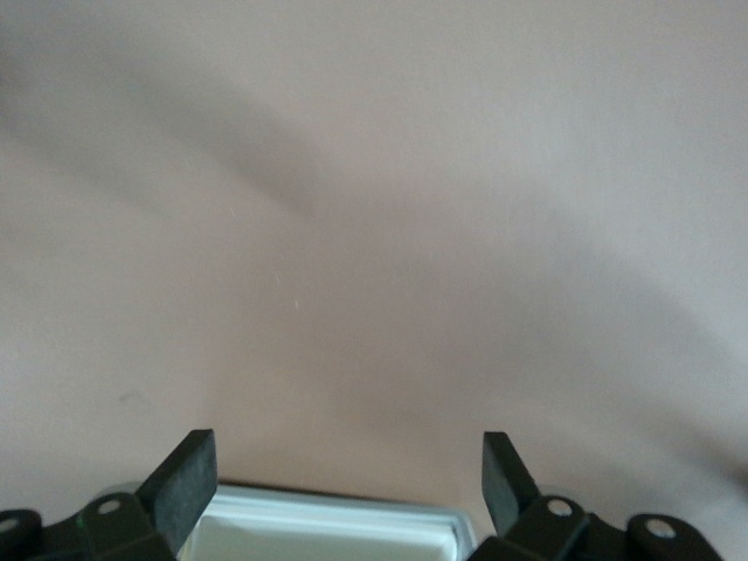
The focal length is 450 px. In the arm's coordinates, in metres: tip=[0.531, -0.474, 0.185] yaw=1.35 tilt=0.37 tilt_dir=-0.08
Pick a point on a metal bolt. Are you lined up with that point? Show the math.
Metal bolt: pixel (658, 526)
Spot straight below the gripper: (348, 256)
Offset right in the picture ≈ 0.067 m
Offset up in the picture ≈ 0.038 m, ignoring height (the point only appears below the landing spot because of the viewpoint)
Picture right, in the arm's axes = (cos(yaw), sin(yaw)) = (cos(1.35), sin(1.35)) = (0.219, 0.976)
Picture up, in the arm's axes = (-sin(yaw), cos(yaw)) = (-0.976, 0.219)
Move = offset right · picture right + offset up · picture up = 0.067 · (0.219, 0.976) + 0.038 · (-0.976, 0.219) = (-0.022, 0.074) m
Target = tip + move = (0.531, -0.474) + (-0.022, 0.074) = (0.509, -0.400) m
Length of the move = √((-0.022)² + 0.074²) = 0.077 m
Lined up (within 0.02 m)? 0.077 ≥ 0.02, so no
